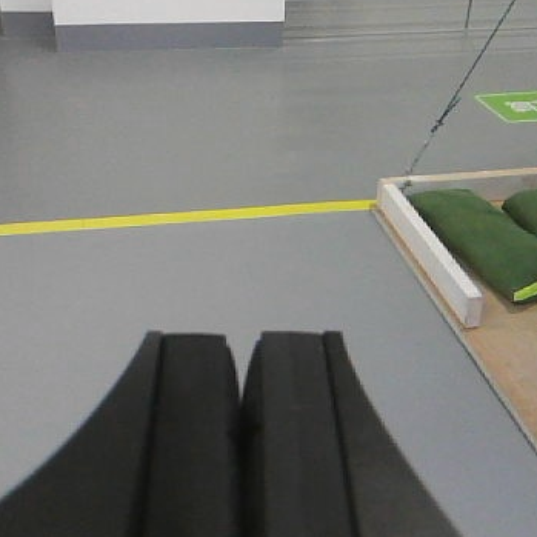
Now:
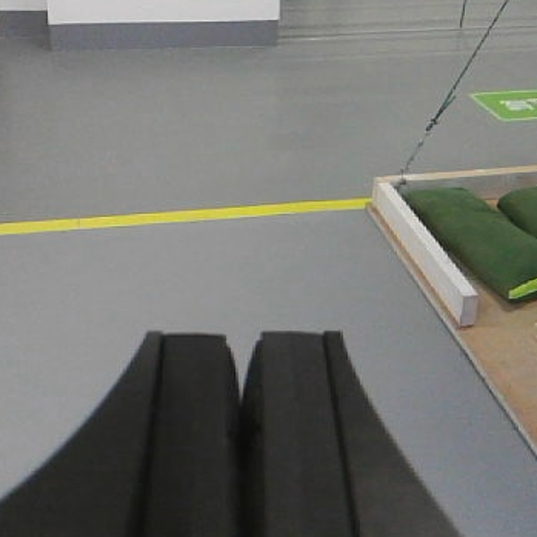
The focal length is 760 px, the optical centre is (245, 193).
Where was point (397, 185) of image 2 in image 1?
[402, 186]
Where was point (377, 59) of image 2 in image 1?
[382, 60]
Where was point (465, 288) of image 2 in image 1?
[470, 290]
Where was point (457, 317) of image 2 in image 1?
[462, 319]
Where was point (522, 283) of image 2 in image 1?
[527, 285]
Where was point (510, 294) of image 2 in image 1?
[515, 296]
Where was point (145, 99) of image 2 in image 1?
[150, 99]
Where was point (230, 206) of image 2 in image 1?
[234, 207]
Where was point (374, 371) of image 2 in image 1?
[378, 372]
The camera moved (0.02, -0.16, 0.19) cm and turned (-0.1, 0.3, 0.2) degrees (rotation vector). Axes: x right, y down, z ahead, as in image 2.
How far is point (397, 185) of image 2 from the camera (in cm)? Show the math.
Same point in image 1: (402, 186)
Lens distortion: small
Without the rotation = (402, 186) rotated by (0.1, -0.3, -0.2) degrees = (398, 184)
Disparity in x = 398 - 397 = 1 px, too small to triangulate
Depth by eye ≈ 191.5 cm
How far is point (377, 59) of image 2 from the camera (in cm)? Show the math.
Same point in image 1: (382, 60)
Lens distortion: small
Without the rotation = (382, 60) rotated by (0.1, -0.3, -0.2) degrees = (377, 58)
Disparity in y = 58 - 59 = -1 px, too small to triangulate
Depth by eye ≈ 305.9 cm
